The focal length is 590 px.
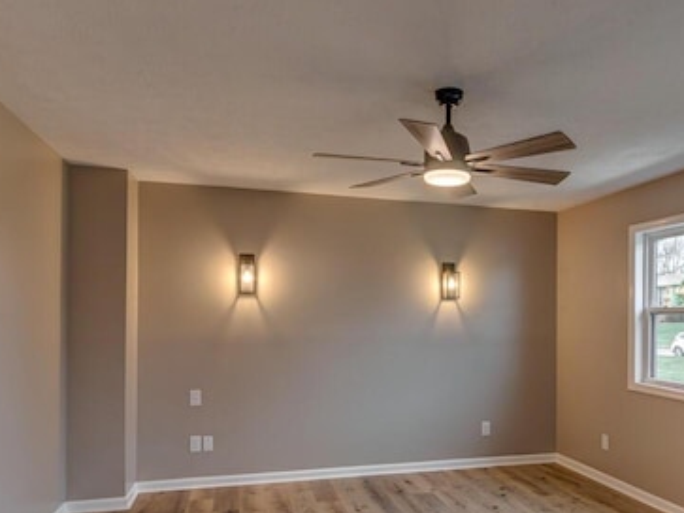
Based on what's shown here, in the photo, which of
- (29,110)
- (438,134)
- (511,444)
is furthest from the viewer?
(511,444)

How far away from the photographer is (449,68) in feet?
8.41

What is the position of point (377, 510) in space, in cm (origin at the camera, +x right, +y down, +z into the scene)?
(27, 186, 423)

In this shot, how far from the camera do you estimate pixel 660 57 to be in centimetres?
234

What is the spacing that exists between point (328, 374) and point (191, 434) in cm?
121

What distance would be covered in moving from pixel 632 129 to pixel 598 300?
2.18 m

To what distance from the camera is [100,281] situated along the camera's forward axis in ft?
14.9

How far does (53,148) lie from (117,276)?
38.1 inches

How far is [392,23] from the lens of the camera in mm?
2221

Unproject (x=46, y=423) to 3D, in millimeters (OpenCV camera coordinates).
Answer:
(-1859, 1077, 4016)

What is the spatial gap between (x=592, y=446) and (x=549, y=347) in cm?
105

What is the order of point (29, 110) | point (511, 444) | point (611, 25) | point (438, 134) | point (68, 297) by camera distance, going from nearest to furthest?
1. point (611, 25)
2. point (438, 134)
3. point (29, 110)
4. point (68, 297)
5. point (511, 444)

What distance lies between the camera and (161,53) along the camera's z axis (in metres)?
2.60

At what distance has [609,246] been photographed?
4.86m

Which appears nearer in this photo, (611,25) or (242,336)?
(611,25)

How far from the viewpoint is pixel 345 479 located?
16.5 ft

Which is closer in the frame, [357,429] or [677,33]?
[677,33]

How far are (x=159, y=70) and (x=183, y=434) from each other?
3179mm

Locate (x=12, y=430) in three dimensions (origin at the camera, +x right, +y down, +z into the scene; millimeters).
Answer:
(-1771, 961, 3453)

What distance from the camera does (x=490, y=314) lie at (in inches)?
218

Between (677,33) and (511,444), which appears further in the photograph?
(511,444)

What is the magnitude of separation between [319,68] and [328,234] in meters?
2.70

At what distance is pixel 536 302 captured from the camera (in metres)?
5.61
